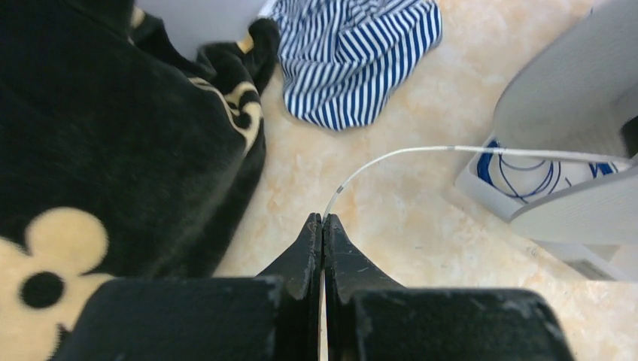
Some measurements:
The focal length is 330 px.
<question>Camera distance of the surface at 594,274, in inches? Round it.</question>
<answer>12 inches</answer>
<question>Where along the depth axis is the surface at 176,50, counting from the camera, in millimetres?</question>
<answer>411 millimetres</answer>
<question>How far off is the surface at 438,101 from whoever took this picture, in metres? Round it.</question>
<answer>0.41 metres</answer>
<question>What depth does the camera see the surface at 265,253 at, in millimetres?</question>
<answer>386 millimetres</answer>
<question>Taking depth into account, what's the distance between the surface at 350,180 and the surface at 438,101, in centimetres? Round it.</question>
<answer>15 centimetres</answer>
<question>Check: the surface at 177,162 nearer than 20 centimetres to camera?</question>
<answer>no</answer>
